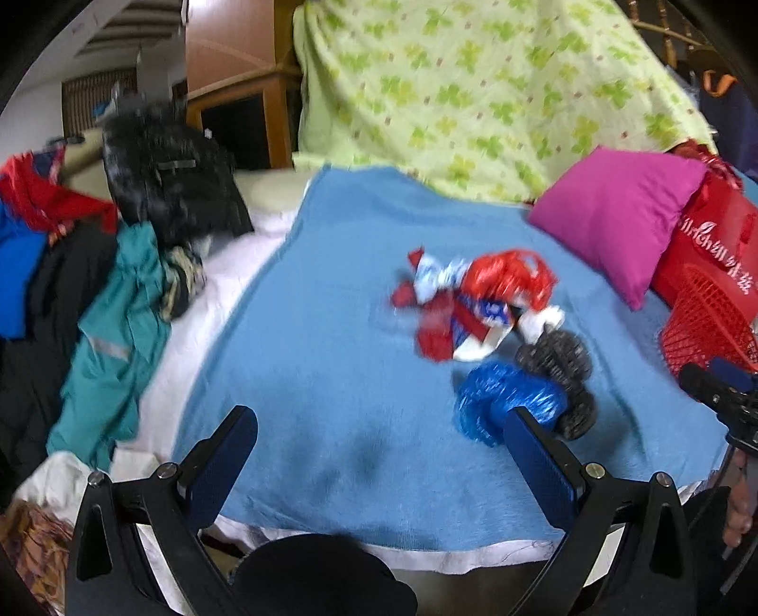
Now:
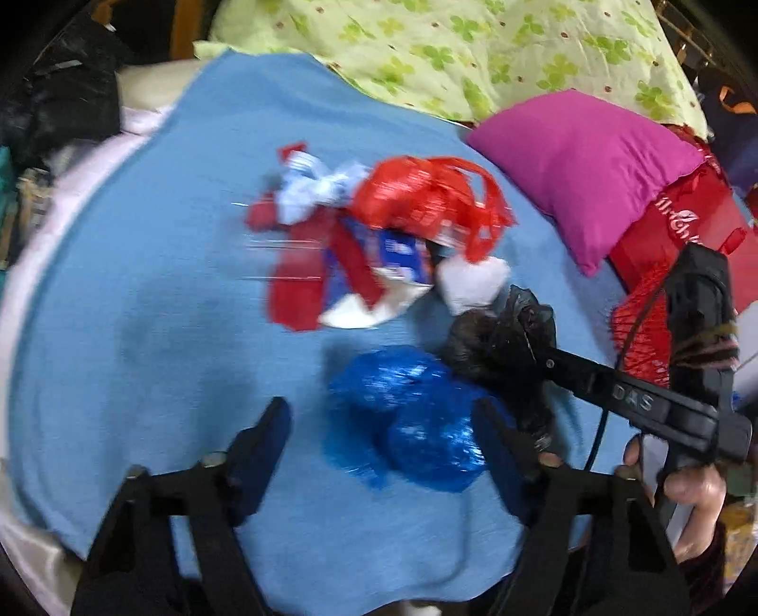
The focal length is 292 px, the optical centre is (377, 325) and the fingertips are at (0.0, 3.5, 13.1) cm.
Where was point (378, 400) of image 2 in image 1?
[484, 393]
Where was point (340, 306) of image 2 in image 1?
[463, 344]
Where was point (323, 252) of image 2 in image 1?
[448, 315]
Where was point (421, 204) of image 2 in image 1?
[501, 282]
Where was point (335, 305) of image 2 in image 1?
[460, 344]
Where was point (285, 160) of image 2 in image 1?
[416, 261]
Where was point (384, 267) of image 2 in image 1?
[486, 319]
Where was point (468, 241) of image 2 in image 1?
[532, 299]
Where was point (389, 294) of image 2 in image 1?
[491, 333]
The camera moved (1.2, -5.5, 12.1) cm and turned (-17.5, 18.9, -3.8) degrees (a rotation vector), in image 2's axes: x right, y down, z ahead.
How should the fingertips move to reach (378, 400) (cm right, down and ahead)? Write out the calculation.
Same point in image 1: (484, 393)
Lens distortion: small
Corrected for the turn = (484, 393) rotated by (17.5, -18.9, 3.8) degrees = (380, 304)
Disparity in y = 304 - 400 = -96 px
Pixels from centre = 304 - 325 = -21 px
Depth = (focal length · move down - pixels from centre · move ahead) / disparity = (292 · (-5.5) - (-21) · 12.1) / (-96) = (-1606 - (-254.1)) / (-96) = -1351.9 / (-96) = 14.1 cm
Right of the camera = (x - centre x) · depth / focal length = (378 - 377) · 14.1 / 292 = 0.0 cm
Down from the camera = (y - centre y) · depth / focal length = (400 - 325) · 14.1 / 292 = 3.6 cm
From the fingertips = (right, down, depth) - fingertips = (0.0, 3.6, 14.1) - (0.0, 3.5, 13.1) = (0.0, 0.1, 1.0) cm
Between the fingers? maybe
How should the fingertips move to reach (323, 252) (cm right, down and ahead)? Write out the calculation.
Same point in image 1: (448, 315)
Lens distortion: too large to triangulate
Depth ≈ 19.5 cm
Right of the camera ≈ -3.7 cm
Down from the camera ≈ -5.0 cm
From the fingertips = (right, down, depth) - fingertips = (-3.7, -5.0, 19.5) - (0.0, 3.5, 13.1) = (-3.7, -8.5, 6.4) cm
Between the fingers? no
